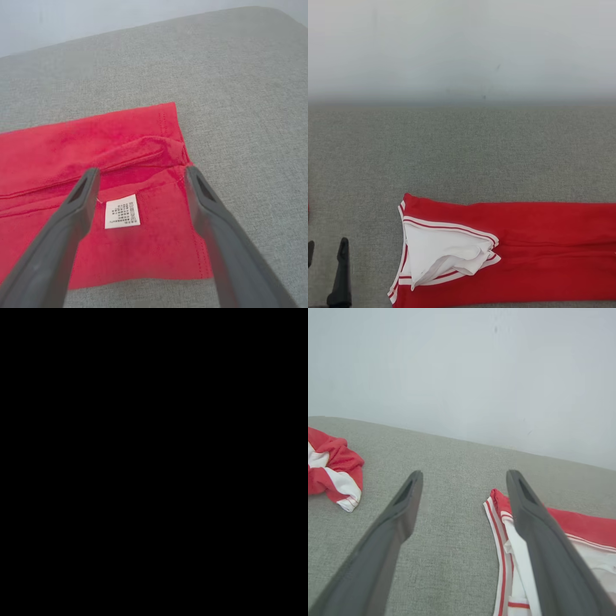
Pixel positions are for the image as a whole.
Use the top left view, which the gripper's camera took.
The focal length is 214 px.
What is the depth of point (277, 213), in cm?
17.4
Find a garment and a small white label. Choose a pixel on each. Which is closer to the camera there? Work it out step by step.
Garment: pixel (22, 177), depth ≈ 21.1 cm
Small white label: pixel (122, 212), depth ≈ 17.4 cm
Compare the depths: 17.4 < 21.1
Closer to the camera: small white label
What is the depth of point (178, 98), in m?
0.246
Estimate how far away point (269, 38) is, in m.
0.307
